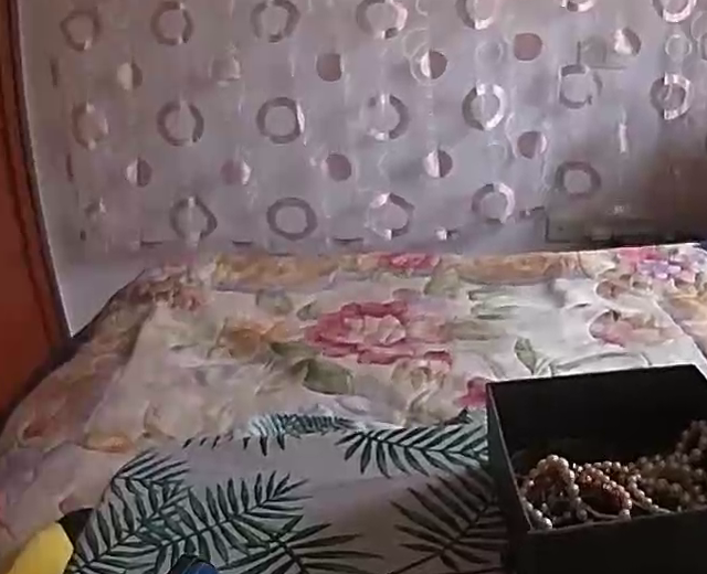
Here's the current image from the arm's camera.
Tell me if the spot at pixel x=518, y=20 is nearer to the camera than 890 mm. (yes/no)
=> No.
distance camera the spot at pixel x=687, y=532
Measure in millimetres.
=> 253 mm.
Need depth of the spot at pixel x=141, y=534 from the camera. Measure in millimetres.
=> 364 mm.
